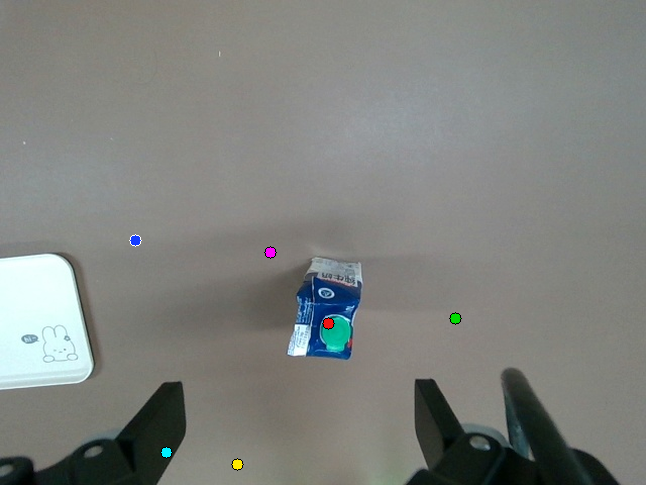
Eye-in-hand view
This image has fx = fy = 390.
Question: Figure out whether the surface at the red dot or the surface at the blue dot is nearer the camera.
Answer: surface at the red dot

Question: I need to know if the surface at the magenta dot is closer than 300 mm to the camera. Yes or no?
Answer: No.

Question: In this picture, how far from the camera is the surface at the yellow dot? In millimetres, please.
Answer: 677

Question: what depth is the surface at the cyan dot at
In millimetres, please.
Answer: 128

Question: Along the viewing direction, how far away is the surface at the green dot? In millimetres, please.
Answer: 612

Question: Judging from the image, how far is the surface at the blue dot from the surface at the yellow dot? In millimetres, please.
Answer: 420

